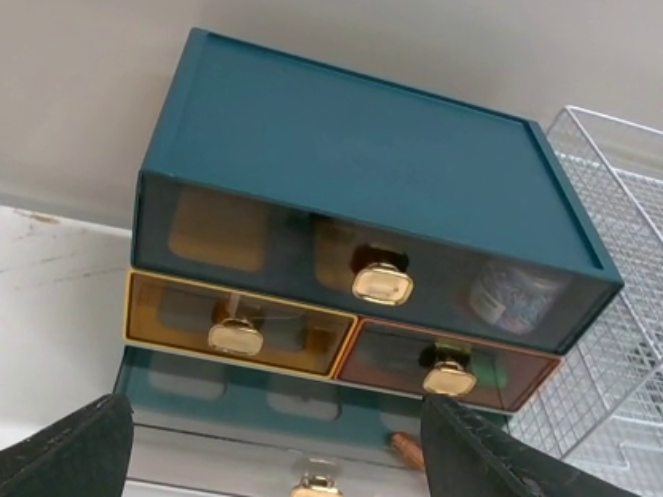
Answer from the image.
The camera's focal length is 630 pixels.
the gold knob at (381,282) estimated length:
3.8cm.
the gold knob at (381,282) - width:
2.7cm.
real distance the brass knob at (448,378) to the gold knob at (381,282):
11.1cm.
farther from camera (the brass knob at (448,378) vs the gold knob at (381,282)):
The brass knob.
